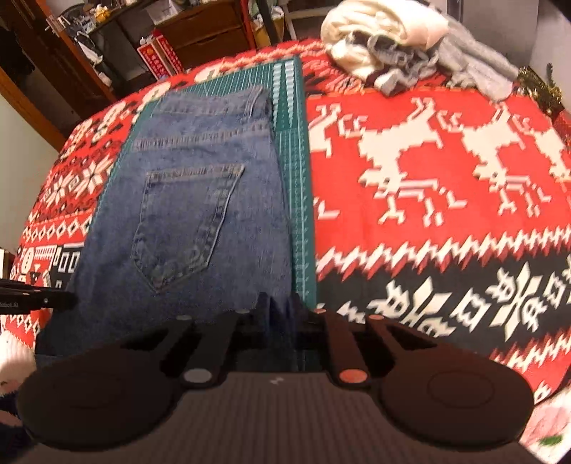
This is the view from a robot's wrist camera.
Query: Tell which is farther away: the spot at pixel (206, 97) or the spot at pixel (267, 52).
Result: The spot at pixel (267, 52).
Query: Range to the spot at pixel (353, 448) (centimetres)? Round it.
Result: 3 cm.
Query: Depth reading at the spot at pixel (140, 37) (centimetres)? Round it.
Result: 141 cm.
Query: how far the spot at pixel (89, 178) from the spot at pixel (206, 97)
(in centimetres) Round it.
Result: 26 cm.
Query: Let me know the depth of the spot at pixel (205, 297). (in centimetres) Round it.
Result: 18 cm.
Query: How far from the camera would you say the spot at pixel (89, 178) is (centimetres)? Round it.
Result: 37 cm.
